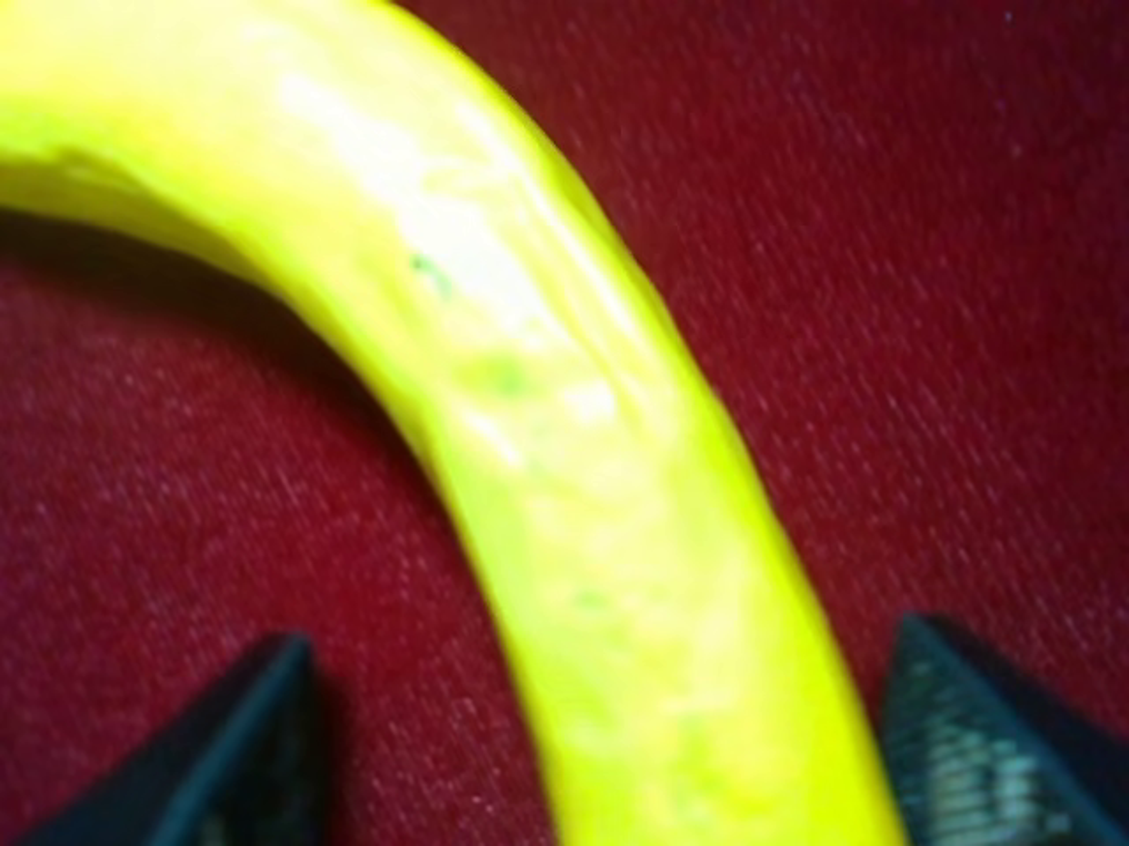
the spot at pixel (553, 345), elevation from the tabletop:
3.7 cm.
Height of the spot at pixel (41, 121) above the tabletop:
3.1 cm.
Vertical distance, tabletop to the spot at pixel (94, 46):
3.5 cm.
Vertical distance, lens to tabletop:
13.3 cm.
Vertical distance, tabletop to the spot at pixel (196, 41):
3.7 cm.
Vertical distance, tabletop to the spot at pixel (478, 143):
3.7 cm.
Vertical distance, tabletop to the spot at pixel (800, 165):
0.0 cm.
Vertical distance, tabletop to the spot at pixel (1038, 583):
0.0 cm.
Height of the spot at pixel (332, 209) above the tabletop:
3.8 cm.
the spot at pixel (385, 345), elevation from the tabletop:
3.4 cm.
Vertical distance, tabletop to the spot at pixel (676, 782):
3.5 cm.
